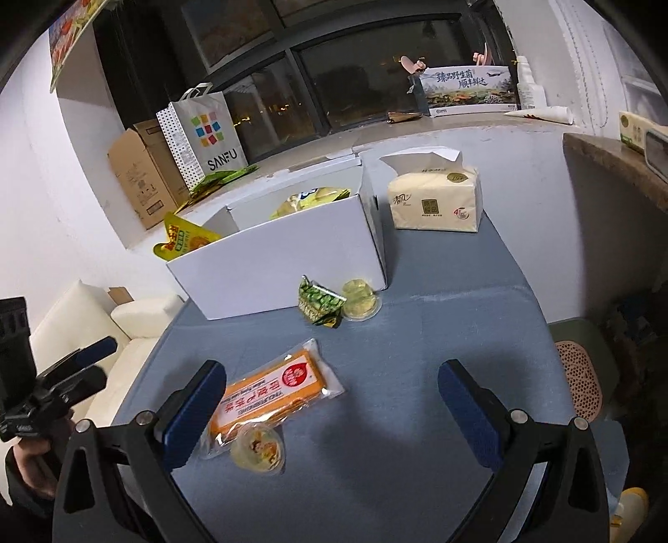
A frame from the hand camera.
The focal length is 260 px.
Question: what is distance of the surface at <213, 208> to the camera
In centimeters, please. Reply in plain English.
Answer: Relative to the camera, the surface at <213, 208> sits at a depth of 58.4 cm.

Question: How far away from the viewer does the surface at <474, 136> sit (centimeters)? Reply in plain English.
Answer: Looking through the camera, the surface at <474, 136> is about 36.3 cm away.

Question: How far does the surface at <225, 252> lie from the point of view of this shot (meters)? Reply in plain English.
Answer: From the viewpoint of this photo, the surface at <225, 252> is 0.290 m away.

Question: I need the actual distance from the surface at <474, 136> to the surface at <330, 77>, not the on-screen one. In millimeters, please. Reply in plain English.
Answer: The real-world distance between the surface at <474, 136> and the surface at <330, 77> is approximately 707 mm.

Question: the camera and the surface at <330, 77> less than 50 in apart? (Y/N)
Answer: Y

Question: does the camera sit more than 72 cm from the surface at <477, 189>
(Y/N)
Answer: N

